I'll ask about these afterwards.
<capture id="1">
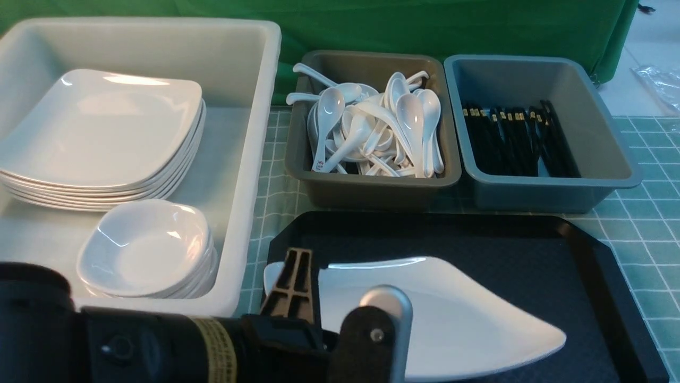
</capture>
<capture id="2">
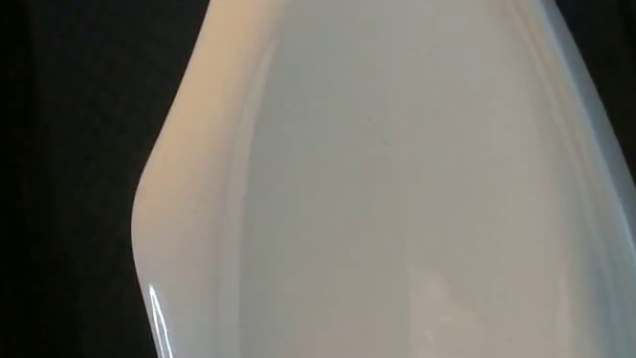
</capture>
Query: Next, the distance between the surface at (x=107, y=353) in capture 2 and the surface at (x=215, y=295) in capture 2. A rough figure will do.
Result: 16 cm
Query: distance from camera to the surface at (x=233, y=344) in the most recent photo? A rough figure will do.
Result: 25 cm
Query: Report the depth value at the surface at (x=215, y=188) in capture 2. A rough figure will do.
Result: 26 cm
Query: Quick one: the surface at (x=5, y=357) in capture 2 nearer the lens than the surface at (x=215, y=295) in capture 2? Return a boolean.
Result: False
